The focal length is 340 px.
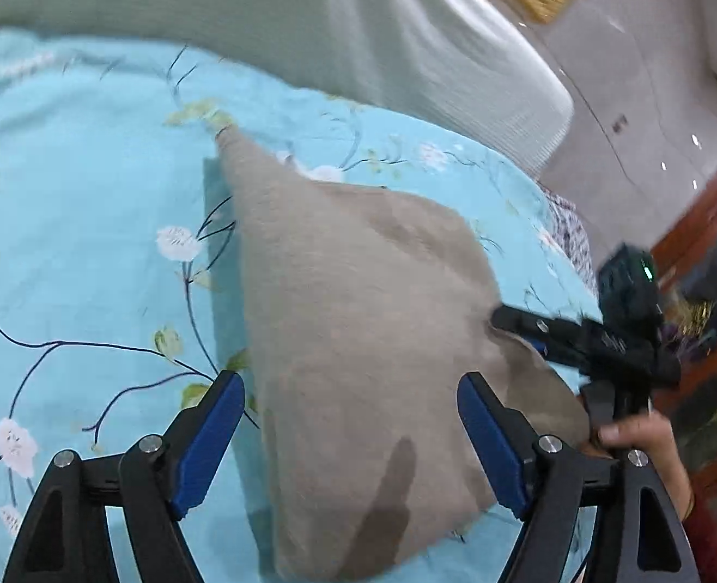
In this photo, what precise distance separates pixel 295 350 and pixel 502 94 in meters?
0.718

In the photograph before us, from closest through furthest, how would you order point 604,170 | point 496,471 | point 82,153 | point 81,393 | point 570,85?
point 496,471 < point 81,393 < point 82,153 < point 570,85 < point 604,170

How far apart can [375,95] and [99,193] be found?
1.473 feet

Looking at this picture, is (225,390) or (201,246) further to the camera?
(201,246)

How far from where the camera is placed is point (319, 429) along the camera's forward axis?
0.476ft

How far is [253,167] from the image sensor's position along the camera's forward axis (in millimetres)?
201

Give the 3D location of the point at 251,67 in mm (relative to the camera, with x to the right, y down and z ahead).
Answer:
(-136, -289, 347)

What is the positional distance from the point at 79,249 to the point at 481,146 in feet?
2.362

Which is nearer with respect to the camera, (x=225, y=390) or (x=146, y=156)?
(x=225, y=390)

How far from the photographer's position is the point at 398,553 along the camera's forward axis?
0.141 metres

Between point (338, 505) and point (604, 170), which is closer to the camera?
point (338, 505)

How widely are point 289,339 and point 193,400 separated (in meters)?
0.068

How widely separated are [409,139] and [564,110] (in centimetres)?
60.0

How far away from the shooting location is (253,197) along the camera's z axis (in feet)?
0.613

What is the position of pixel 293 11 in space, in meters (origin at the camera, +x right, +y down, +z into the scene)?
(-0.081, -0.358, 0.312)

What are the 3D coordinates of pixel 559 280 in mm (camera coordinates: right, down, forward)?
(378, -18, 549)

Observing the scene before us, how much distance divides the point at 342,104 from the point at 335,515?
1.533 feet

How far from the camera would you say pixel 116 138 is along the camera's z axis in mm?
201

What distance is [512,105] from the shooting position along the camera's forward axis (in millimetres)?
626

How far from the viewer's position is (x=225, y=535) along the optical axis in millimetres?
126

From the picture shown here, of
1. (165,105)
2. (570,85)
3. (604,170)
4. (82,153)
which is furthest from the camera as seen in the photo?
(604,170)

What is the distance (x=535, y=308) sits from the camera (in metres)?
0.431

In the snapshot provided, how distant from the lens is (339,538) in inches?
5.23
